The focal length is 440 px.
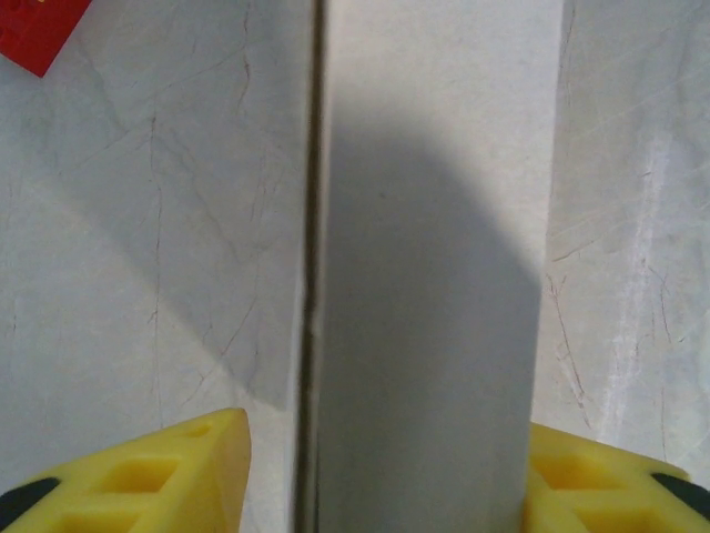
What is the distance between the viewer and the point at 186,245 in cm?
20.9

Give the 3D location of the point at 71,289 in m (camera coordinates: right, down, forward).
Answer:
(-0.140, 0.011, 0.218)

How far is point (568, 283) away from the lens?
17.7cm

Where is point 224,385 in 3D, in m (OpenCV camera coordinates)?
(-0.057, 0.054, 0.199)

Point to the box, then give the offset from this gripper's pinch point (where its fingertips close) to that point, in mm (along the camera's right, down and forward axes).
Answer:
[428,290], offset (10, -32, -35)

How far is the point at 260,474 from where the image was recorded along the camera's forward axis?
193 mm

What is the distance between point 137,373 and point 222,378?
1.74 inches

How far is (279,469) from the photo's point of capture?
0.628 feet

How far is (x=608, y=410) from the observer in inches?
6.72

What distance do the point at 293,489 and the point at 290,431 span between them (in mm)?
25

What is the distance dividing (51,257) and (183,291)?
0.253 feet

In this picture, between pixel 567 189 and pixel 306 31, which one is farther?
pixel 306 31

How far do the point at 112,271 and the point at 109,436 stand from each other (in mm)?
80

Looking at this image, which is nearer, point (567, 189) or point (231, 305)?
point (567, 189)

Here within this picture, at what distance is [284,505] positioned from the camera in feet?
0.623

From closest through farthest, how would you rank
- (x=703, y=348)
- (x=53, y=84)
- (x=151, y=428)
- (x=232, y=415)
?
1. (x=232, y=415)
2. (x=703, y=348)
3. (x=151, y=428)
4. (x=53, y=84)

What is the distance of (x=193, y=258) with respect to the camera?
8.17 inches

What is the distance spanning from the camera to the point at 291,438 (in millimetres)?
192
